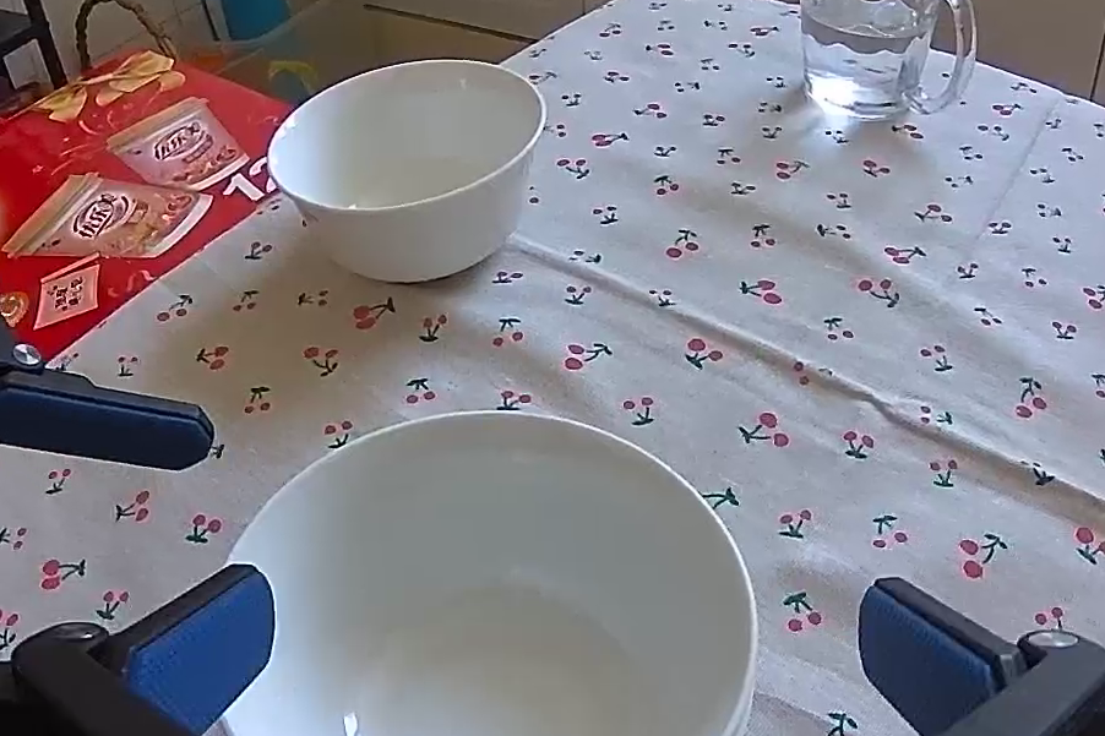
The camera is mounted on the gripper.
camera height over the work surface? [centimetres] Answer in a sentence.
The camera is at 22.6 cm.

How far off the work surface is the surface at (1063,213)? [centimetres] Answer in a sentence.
It's 0.0 cm up.

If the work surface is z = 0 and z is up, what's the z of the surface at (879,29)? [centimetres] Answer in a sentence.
Its height is 5.2 cm.

